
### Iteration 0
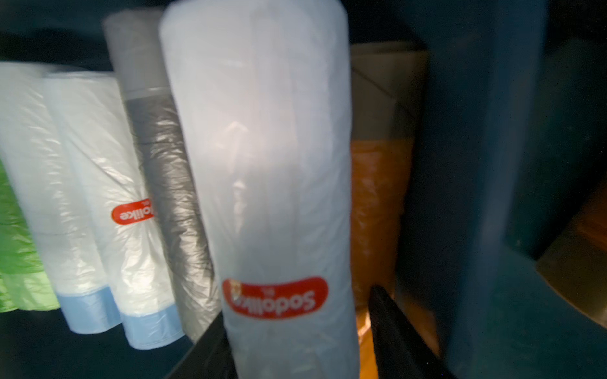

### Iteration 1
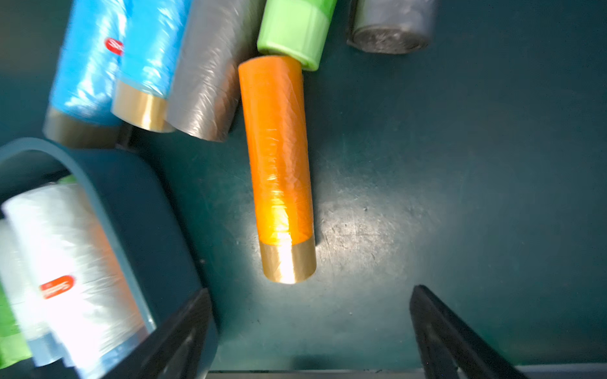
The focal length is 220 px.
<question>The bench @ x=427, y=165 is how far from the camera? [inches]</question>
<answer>6.6</answer>
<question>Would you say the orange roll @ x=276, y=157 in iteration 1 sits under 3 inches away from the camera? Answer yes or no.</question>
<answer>No.</answer>
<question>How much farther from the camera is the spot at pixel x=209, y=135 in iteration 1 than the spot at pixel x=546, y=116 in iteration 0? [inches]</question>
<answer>2.2</answer>
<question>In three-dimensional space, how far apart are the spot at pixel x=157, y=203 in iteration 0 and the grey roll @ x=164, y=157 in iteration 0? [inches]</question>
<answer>0.9</answer>
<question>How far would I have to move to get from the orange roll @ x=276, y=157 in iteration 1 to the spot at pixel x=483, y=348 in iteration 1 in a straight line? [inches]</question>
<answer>5.0</answer>
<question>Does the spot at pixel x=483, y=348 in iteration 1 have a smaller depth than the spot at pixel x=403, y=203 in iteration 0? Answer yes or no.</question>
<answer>Yes.</answer>
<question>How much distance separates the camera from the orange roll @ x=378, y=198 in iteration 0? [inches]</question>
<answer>3.2</answer>
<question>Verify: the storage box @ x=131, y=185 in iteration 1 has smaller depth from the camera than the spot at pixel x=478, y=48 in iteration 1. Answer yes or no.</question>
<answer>No.</answer>
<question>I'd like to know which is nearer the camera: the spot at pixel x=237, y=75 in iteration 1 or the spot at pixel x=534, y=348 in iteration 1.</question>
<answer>spot at pixel x=237, y=75 in iteration 1</answer>
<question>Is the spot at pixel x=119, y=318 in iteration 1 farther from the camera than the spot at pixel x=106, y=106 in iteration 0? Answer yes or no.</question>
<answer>Yes.</answer>
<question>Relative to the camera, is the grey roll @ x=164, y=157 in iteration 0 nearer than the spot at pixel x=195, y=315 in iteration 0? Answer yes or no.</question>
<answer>Yes.</answer>
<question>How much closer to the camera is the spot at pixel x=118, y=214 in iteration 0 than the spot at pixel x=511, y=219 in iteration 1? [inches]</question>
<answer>2.3</answer>
